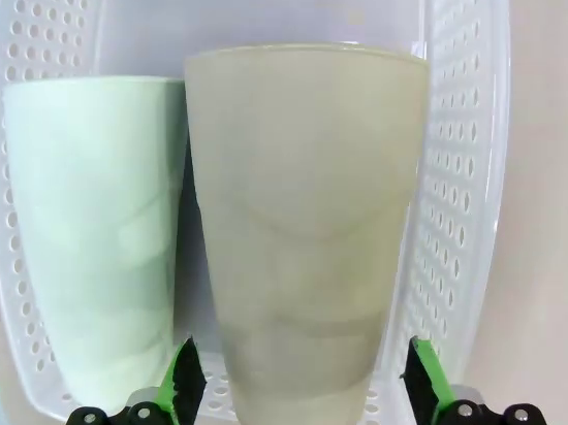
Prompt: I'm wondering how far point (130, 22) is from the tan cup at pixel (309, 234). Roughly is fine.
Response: About 7 in.

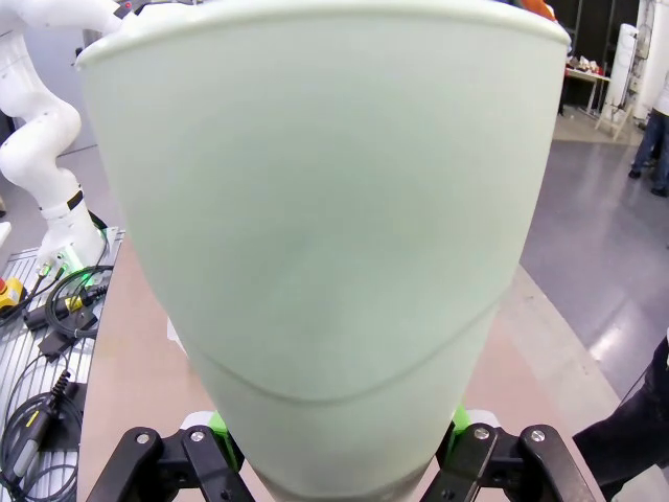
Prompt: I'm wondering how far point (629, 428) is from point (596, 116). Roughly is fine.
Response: About 204 in.

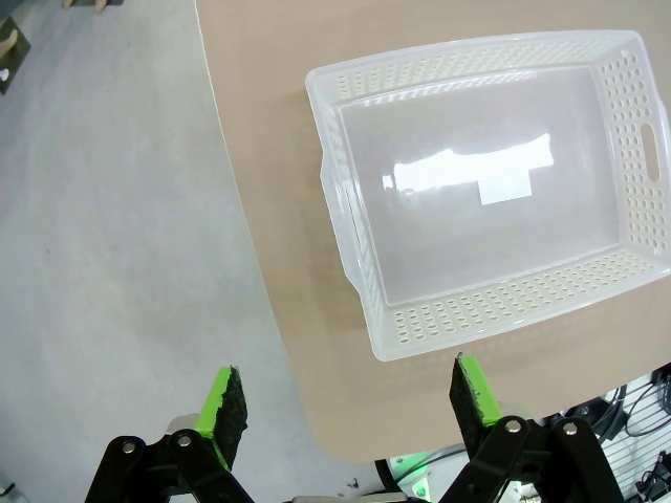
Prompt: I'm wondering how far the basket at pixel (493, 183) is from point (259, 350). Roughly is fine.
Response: About 45 in.

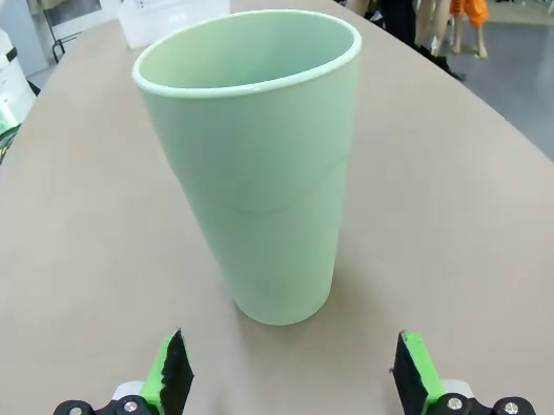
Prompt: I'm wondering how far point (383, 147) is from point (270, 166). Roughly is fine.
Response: About 9 in.

